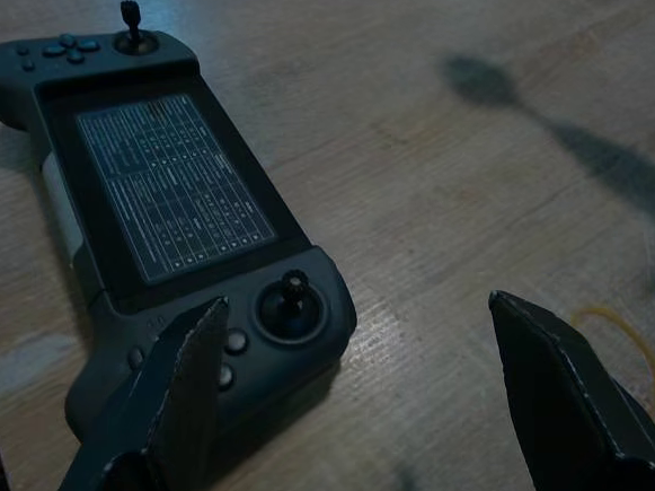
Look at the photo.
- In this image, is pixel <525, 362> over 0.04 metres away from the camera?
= yes
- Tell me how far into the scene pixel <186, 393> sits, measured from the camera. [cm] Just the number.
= 7.8
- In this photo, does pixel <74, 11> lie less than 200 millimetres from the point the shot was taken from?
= no
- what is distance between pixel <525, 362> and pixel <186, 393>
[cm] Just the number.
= 6.4
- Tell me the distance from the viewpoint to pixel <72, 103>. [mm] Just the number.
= 192
